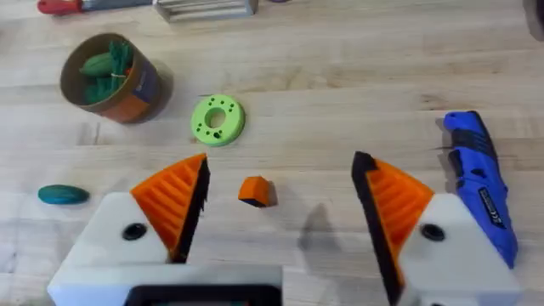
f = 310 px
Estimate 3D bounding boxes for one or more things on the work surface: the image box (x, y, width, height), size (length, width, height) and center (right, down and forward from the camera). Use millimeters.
1. blue utility knife: [444, 111, 74, 158]; [192, 51, 44]; [260, 39, 394] mm
2. orange block: [238, 176, 33, 32]; [38, 26, 88]; [-19, 54, 435] mm
3. dark green oval object: [38, 184, 51, 21]; [79, 29, 31]; [-359, 73, 544] mm

